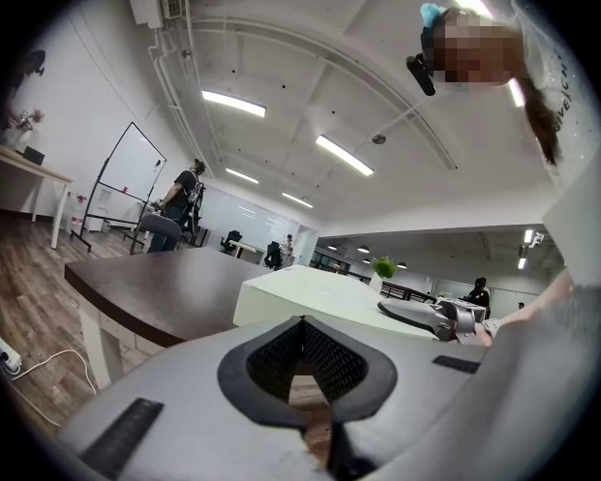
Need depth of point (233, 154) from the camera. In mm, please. Estimated at 4856 millimeters.
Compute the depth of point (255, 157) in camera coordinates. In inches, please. Roughly 188.2 inches from the viewpoint.
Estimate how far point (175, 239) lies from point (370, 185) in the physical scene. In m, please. Close to 4.759 meters.
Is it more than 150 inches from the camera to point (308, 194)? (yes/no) yes
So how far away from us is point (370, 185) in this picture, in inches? The depth is 161.0 inches.
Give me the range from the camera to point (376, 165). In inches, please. It's about 127.0 inches away.
